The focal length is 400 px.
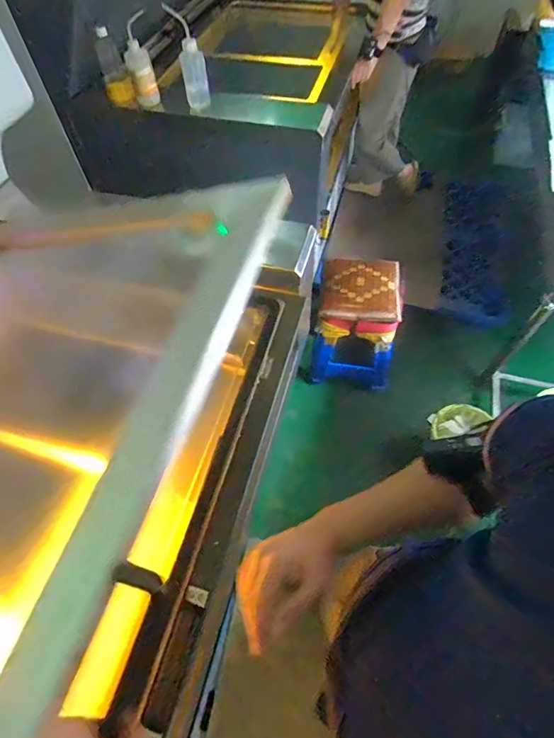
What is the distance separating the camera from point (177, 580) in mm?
608

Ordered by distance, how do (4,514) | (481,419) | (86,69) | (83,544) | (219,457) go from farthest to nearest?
1. (481,419)
2. (86,69)
3. (4,514)
4. (219,457)
5. (83,544)

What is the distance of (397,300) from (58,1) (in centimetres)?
143.1

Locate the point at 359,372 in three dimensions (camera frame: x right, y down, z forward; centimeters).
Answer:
(38.6, 1.8, 187.5)

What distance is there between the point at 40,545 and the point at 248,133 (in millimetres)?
1322

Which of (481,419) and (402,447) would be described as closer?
(481,419)

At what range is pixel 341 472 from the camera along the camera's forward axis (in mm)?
1690

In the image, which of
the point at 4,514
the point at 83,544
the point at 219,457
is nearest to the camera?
the point at 83,544

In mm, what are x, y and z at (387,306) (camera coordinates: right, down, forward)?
(428, -243, 1555)

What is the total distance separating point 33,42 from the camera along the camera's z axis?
1235 mm

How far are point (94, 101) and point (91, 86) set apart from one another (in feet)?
0.148

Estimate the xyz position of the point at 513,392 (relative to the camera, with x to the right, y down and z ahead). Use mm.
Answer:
(1114, 109, 1889)

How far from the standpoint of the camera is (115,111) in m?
1.374

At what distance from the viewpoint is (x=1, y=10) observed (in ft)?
3.839

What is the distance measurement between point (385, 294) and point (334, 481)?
30.81 inches

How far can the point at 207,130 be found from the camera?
1395 millimetres

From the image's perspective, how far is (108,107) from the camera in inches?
53.63

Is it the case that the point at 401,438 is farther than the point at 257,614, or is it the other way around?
the point at 401,438

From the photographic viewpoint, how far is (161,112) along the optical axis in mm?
1343

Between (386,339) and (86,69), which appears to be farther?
(386,339)

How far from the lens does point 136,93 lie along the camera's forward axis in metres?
1.352

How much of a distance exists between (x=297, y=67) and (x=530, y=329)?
169.5 cm

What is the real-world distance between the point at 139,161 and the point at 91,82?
261mm
